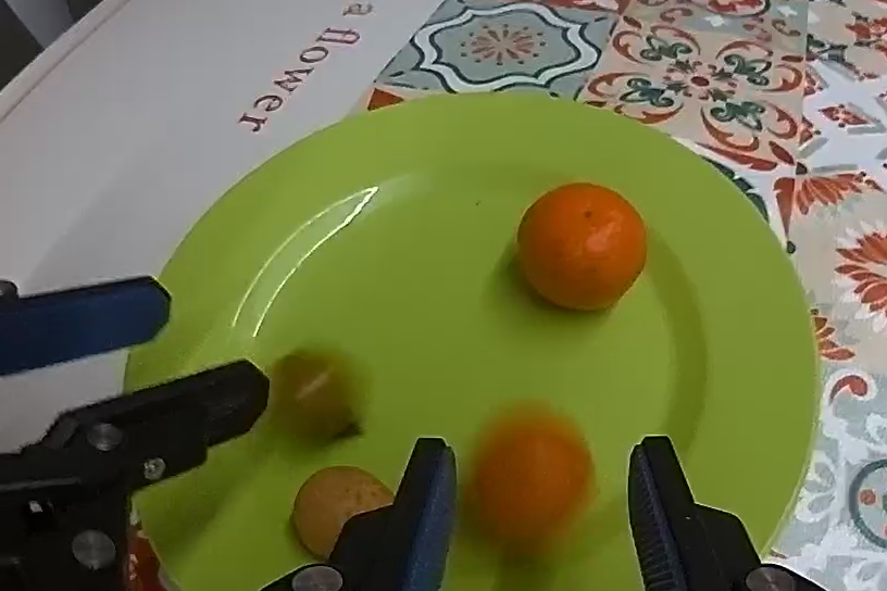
Teleop here, how wide is the big orange at column 584, row 237 so I can set the jaws? Tell me briefly. 3.9 centimetres wide.
Which is more close to camera, the big orange at column 584, row 237 or the green plate? Answer in a sentence. The big orange is nearer the lens.
